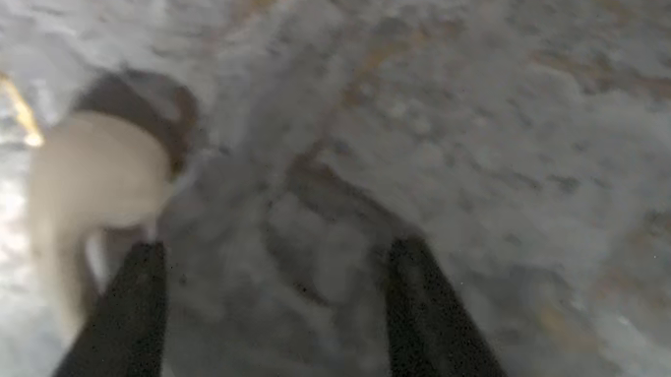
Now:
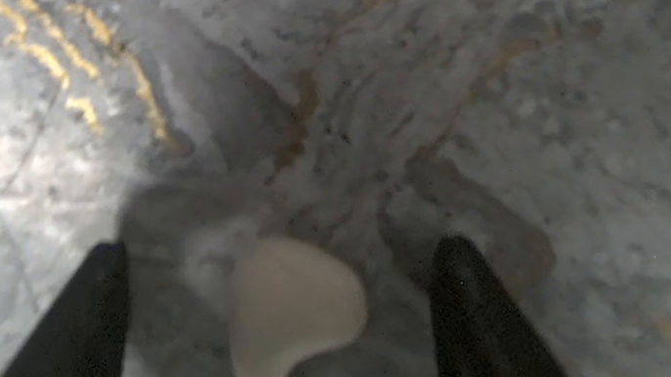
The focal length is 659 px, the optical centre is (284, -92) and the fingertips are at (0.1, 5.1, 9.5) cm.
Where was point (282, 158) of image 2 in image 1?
[164, 176]
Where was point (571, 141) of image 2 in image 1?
[441, 138]
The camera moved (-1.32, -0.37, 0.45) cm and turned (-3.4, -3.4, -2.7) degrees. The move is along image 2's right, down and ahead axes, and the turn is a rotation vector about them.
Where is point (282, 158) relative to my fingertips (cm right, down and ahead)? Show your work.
Match in image 1: (164, 176)
Lens distortion: small
Without the rotation = (164, 176) rotated by (3.4, 3.4, 2.7) degrees = (195, 124)
Disparity in x = 195 - 282 = -87 px
Pixels from centre = 195 - 284 = -89 px
Depth = (focal length * move right - pixels from centre * move ahead) / disparity = (659 * (-1.32) - (-89) * 0.45) / (-87) = (-869.88 - (-40.05)) / (-87) = -829.83 / (-87) = 9.5 cm
Right of the camera ≈ 0.0 cm
Down from the camera ≈ 3.4 cm
Offset = (right, down, depth) - fingertips = (0.0, 3.4, 9.5) - (0.1, 5.1, 9.5) = (-0.1, -1.7, 0.0) cm
Would the fingertips close on that exact spot? maybe
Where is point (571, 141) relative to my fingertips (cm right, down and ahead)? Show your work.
Match in image 1: (441, 138)
Lens distortion: small
Without the rotation = (441, 138) rotated by (3.4, 3.4, 2.7) degrees = (469, 106)
Disparity in x = 469 - 571 = -102 px
Pixels from centre = 469 - 284 = 185 px
Depth = (focal length * move right - pixels from centre * move ahead) / disparity = (659 * (-1.32) - 185 * 0.45) / (-102) = (-869.88 - 83.25) / (-102) = -953.13 / (-102) = 9.3 cm
Right of the camera ≈ 4.1 cm
Down from the camera ≈ 3.1 cm
Offset = (right, down, depth) - fingertips = (4.1, 3.1, 9.3) - (0.1, 5.1, 9.5) = (4.0, -2.0, -0.2) cm
Would the fingertips close on that exact spot? no
